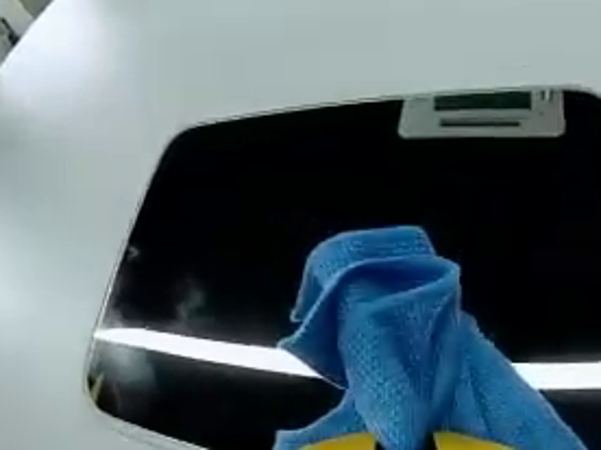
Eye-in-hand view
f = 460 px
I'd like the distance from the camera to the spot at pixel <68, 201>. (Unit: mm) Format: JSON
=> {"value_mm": 286}
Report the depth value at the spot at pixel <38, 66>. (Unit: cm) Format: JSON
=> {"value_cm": 53.3}
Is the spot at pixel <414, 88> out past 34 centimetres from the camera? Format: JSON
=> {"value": false}
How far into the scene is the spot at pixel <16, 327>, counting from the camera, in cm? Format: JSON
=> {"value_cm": 25.0}
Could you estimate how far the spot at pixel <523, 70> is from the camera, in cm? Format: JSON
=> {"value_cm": 18.2}
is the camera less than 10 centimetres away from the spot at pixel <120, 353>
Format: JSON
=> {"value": false}
